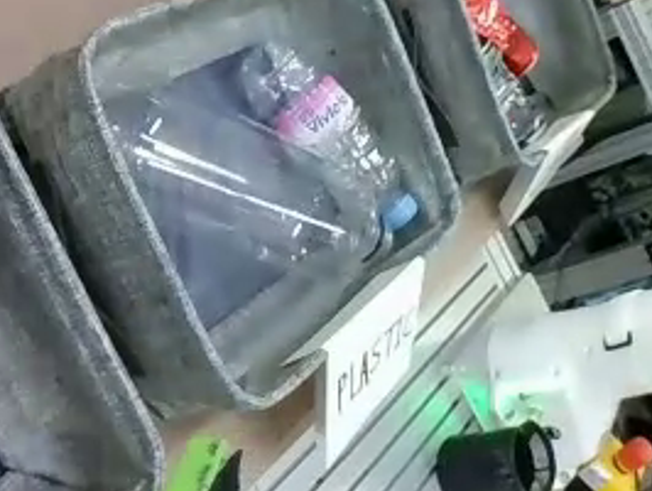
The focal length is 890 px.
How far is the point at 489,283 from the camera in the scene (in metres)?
1.072

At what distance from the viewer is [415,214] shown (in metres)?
0.682

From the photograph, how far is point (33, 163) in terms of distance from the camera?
1.539 feet

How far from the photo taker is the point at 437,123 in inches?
30.71

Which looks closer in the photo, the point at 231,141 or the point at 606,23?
the point at 231,141

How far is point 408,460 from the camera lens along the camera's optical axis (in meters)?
0.894

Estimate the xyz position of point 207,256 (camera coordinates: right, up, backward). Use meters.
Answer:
(-0.078, -0.007, -0.578)

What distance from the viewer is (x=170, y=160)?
0.575 metres

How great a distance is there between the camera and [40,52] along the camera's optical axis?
53.3 centimetres

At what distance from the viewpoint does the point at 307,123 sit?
66.3cm

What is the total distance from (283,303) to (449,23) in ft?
0.962

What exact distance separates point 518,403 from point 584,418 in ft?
0.255

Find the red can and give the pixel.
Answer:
(493,23)

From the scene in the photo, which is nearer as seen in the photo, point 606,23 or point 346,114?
point 346,114

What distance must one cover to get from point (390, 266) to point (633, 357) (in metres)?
0.387

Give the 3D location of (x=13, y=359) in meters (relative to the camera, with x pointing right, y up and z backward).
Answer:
(-0.162, -0.058, -0.440)

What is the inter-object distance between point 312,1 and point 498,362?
0.515 meters

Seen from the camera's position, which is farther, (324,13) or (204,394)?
(324,13)
